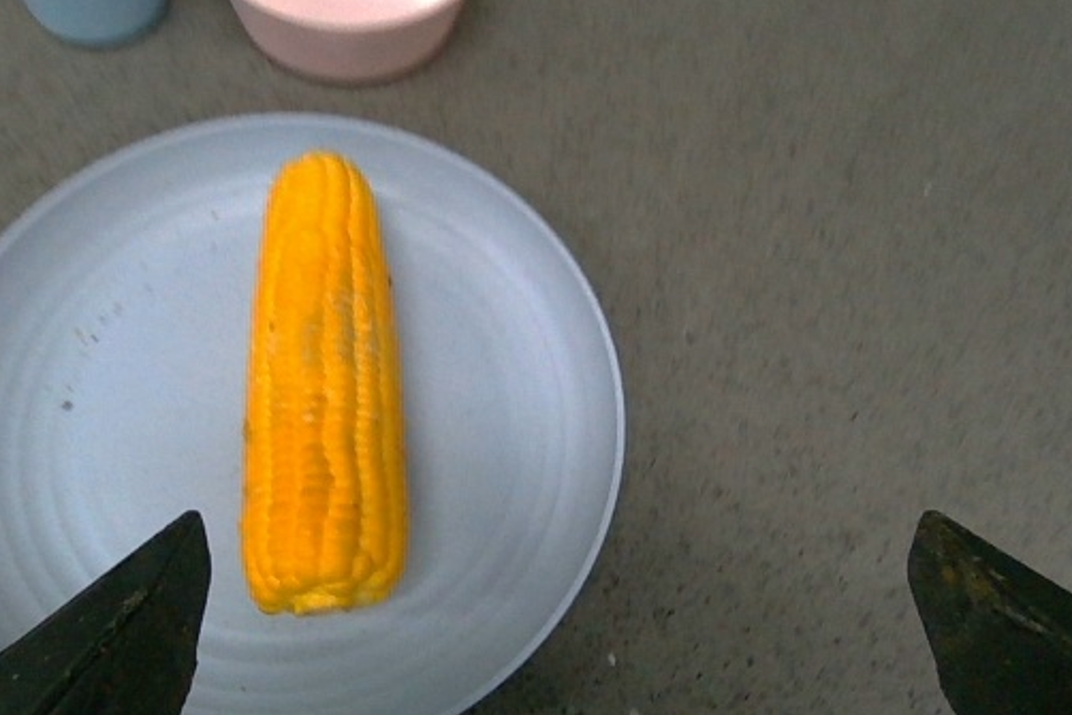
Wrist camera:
- If the robot turns its camera a little to the left, does the corn move toward the middle of the view?
- Yes.
- After exchanging the two side halves of this picture, would the left half contain the corn?
- No.
